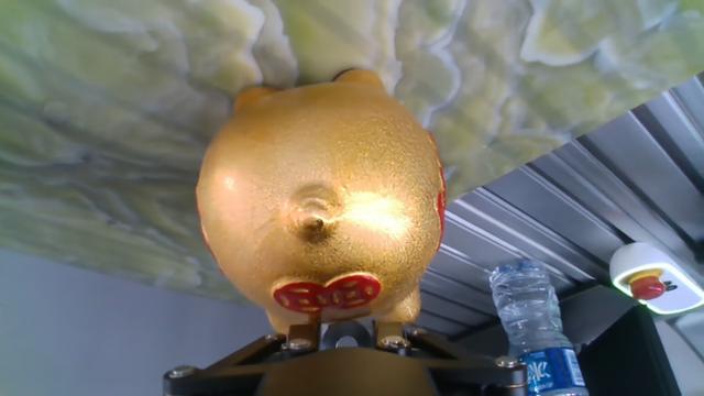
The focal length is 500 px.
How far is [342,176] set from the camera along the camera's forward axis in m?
0.21

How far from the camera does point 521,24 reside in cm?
26.1

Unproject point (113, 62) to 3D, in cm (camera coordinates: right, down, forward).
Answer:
(-12.7, -6.9, 26.3)

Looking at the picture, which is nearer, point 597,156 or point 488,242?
point 597,156

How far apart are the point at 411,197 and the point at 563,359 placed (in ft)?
1.01

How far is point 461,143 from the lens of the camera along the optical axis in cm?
33.9

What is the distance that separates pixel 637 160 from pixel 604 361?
0.28 meters

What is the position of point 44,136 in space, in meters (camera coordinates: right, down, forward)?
(-0.191, -0.035, 0.306)

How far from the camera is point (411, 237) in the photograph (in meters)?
0.23

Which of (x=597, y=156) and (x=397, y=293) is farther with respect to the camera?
(x=597, y=156)

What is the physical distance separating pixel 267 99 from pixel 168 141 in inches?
4.23

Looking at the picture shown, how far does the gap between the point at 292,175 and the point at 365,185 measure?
32 millimetres

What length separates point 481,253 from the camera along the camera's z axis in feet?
1.60

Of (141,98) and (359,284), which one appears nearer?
(359,284)

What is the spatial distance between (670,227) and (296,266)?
406 millimetres

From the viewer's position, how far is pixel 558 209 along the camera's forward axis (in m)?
0.43

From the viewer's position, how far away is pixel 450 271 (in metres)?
0.52

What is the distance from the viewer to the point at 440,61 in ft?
0.91

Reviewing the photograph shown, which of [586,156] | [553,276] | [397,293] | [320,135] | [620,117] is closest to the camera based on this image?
[320,135]

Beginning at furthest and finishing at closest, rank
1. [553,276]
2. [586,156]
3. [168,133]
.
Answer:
[553,276] → [586,156] → [168,133]

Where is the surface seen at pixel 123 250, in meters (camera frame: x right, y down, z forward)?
(-0.200, 0.049, 0.431)

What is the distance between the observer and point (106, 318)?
568mm

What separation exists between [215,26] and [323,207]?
114mm
